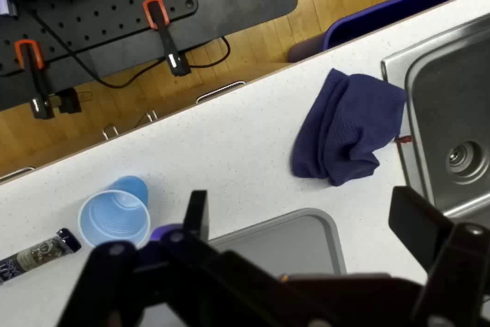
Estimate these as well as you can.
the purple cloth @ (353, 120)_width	12.9 cm.
